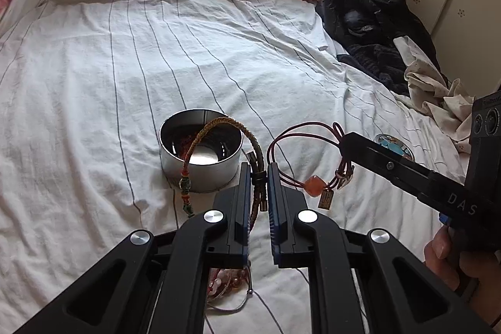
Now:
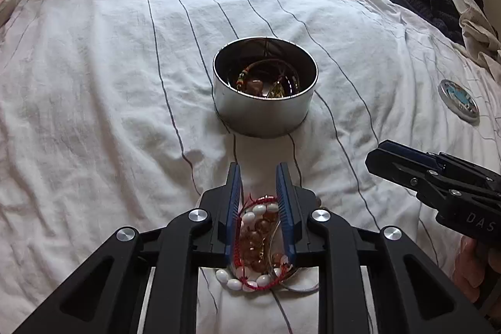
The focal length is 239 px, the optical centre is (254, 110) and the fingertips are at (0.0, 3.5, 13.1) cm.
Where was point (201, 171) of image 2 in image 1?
[146, 216]
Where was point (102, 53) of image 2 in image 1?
[72, 111]
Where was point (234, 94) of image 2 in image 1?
[173, 159]
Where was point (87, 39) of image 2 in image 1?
[60, 95]
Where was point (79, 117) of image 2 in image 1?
[55, 165]
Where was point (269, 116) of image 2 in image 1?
[202, 176]
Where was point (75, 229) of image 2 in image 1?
[52, 251]
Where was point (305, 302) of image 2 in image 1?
[227, 318]
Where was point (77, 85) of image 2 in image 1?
[52, 137]
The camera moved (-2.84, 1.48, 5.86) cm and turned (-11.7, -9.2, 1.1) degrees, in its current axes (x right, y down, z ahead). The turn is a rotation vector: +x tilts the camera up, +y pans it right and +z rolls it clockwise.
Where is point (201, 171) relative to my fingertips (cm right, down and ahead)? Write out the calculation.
Same point in image 1: (146, 216)
Lens distortion: too large to triangulate
Estimated depth ≈ 16.1 cm
Right of the camera ≈ -3.7 cm
Down from the camera ≈ 4.3 cm
From the fingertips = (right, down, depth) - fingertips = (-3.7, 4.3, 16.1) - (0.0, 3.5, 13.1) = (-3.7, 0.8, 3.0) cm
If I closed now, would that point be between the fingertips? no
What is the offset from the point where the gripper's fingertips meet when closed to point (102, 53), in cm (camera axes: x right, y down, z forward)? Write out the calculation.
Same point in image 1: (72, 111)
Lens distortion: too large to triangulate
Estimated depth ≈ 22.2 cm
Right of the camera ≈ -17.1 cm
Down from the camera ≈ -6.3 cm
From the fingertips = (right, down, depth) - fingertips = (-17.1, -6.3, 22.2) - (0.0, 3.5, 13.1) = (-17.1, -9.8, 9.1) cm
If I closed now, would that point be between the fingertips? no
